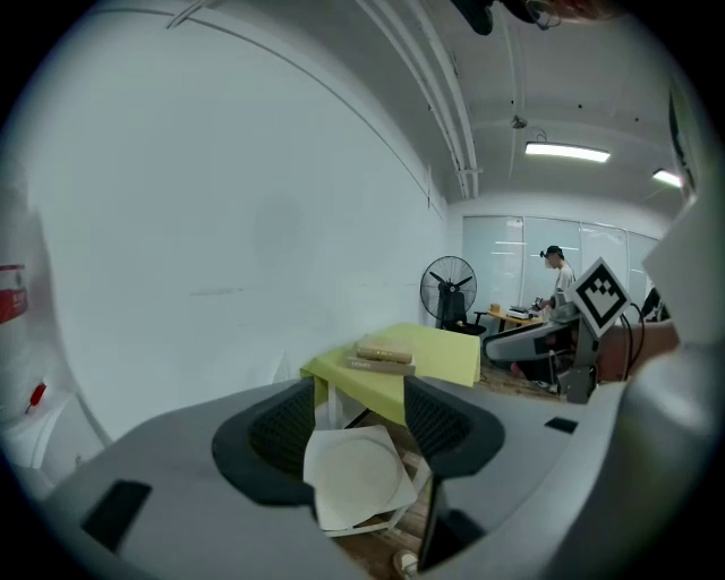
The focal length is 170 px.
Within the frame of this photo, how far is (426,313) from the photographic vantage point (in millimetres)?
2226

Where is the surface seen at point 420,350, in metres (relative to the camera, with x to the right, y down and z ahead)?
(0.318, 0.324, 0.868)

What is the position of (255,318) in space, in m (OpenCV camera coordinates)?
(-0.373, 0.099, 0.539)

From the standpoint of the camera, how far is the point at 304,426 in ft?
0.295

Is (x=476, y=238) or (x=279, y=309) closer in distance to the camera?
(x=279, y=309)

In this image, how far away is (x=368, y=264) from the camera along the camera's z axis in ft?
3.447

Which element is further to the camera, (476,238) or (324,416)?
(476,238)

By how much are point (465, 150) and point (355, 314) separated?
2389 millimetres

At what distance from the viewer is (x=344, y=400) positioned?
0.964 metres

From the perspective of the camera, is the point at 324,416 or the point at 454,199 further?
the point at 454,199

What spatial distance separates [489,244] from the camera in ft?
8.546

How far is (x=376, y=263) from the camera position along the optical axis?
1121 mm

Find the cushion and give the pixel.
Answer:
[356, 476]

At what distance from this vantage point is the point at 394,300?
1.384 metres

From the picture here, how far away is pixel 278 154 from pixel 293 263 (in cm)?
43.9

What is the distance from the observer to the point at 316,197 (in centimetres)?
69.0

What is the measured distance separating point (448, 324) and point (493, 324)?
844mm

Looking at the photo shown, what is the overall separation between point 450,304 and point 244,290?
7.009 ft
